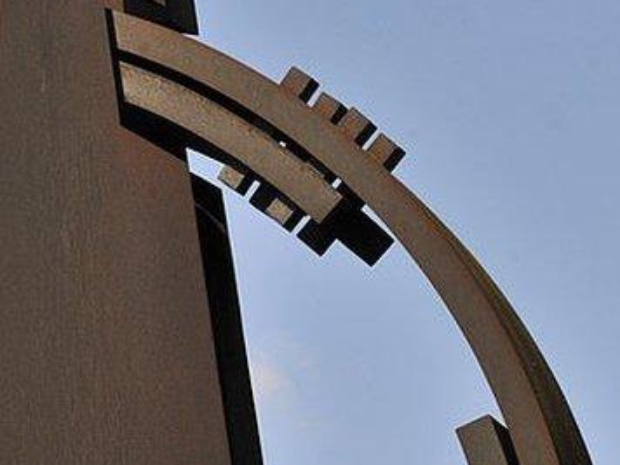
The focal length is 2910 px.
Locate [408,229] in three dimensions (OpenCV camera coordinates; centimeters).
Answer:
(32, -1, 958)

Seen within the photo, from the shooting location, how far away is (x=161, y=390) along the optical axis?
32.4 ft

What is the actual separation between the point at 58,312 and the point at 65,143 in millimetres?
641

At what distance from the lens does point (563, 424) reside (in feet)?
30.8

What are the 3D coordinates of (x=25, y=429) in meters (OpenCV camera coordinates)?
(-0.94, 0.65, 9.61)

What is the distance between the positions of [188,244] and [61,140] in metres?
0.57

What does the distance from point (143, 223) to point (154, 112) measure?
400 millimetres

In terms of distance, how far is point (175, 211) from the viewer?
10212 mm

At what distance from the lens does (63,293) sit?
9.87 meters

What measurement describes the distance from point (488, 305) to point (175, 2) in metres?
2.02

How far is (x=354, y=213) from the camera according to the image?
32.3 feet

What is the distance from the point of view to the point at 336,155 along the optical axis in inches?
385

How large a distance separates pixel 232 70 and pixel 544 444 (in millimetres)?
1790

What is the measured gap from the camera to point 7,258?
9843 millimetres

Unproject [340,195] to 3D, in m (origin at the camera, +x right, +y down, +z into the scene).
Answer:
(0.10, -0.12, 9.78)

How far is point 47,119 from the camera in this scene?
33.2 feet

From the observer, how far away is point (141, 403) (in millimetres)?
9810

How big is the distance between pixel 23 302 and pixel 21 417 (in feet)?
1.38
